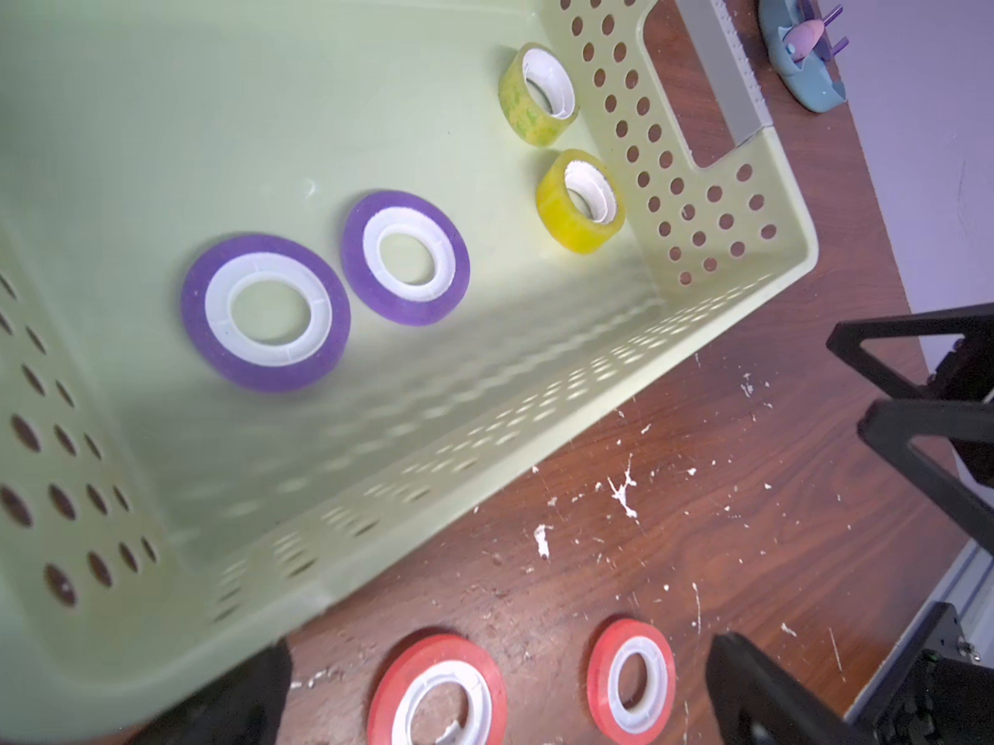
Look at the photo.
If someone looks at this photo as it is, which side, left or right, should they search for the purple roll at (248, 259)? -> left
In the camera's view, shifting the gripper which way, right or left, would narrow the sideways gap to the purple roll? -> left
